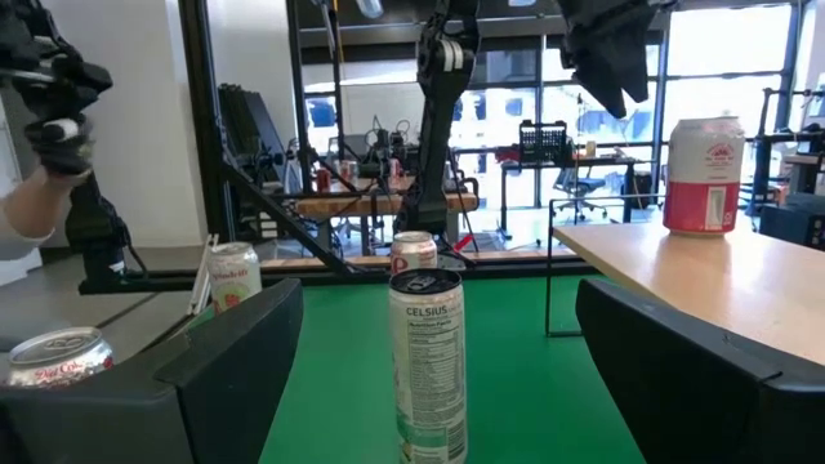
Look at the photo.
Input: Estimate how much forward motion is left before the fingertips come level with the tall white can at (426, 289).
Output: The tall white can at (426, 289) is 0.150 m ahead.
Input: Which way, and how far, should the hand shift sideways to be centered on the white-and-red can at (705, 139)?
Output: That's 0.274 m right.
Input: Suppose you drive the end effector forward by 0.1 m. Would you still come up short of the white-and-red can at (705, 139)? (Y/N)
Output: Y.
